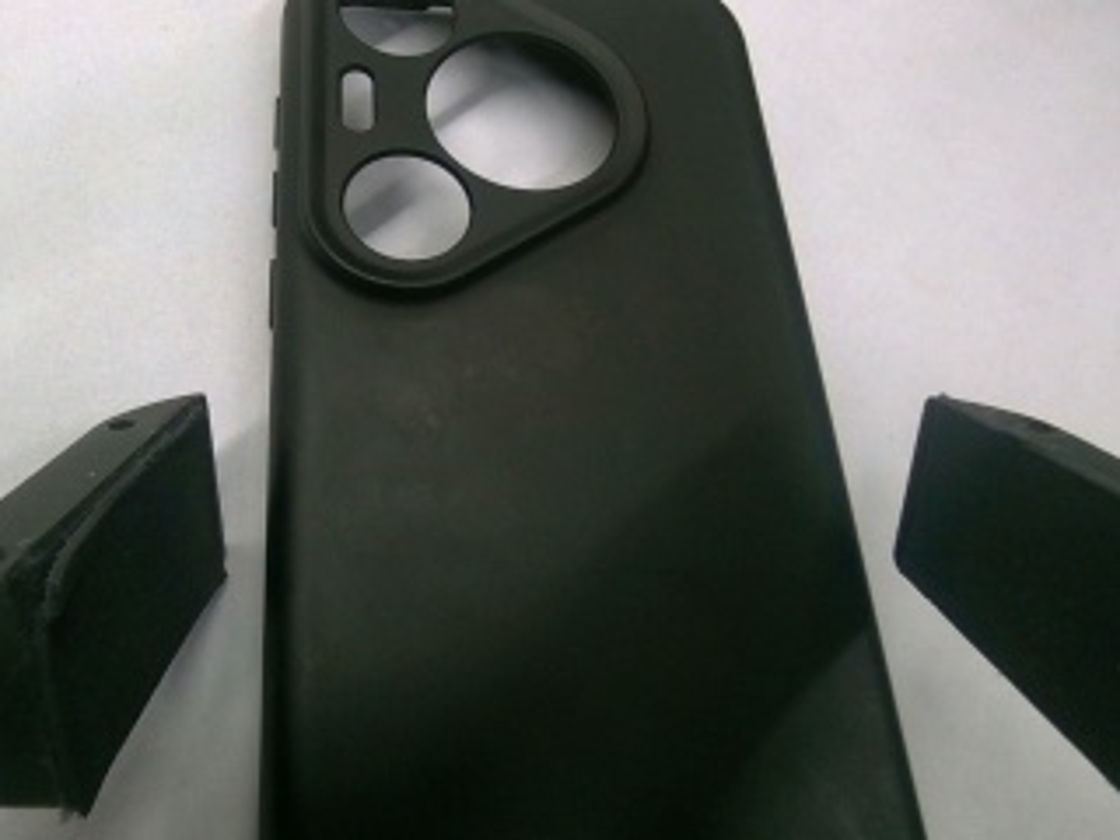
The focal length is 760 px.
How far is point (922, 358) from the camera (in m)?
0.124
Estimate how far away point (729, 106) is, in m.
0.122
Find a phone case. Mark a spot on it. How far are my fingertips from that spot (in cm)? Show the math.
Where the fingertips would meet: at (544, 470), depth ≈ 11.4 cm
Phone case: at (561, 456), depth ≈ 9.8 cm
Forward = object depth - fingertip depth = 9.8 - 11.4 = -1.6 cm
Right of the fingertips ≈ 0.1 cm
Down from the fingertips ≈ -0.3 cm
Distance = sqrt(forward^2 + right^2 + down^2) = sqrt((-1.6)^2 + 0.1^2 + (-0.3)^2) = 1.6 cm
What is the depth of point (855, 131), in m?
0.138
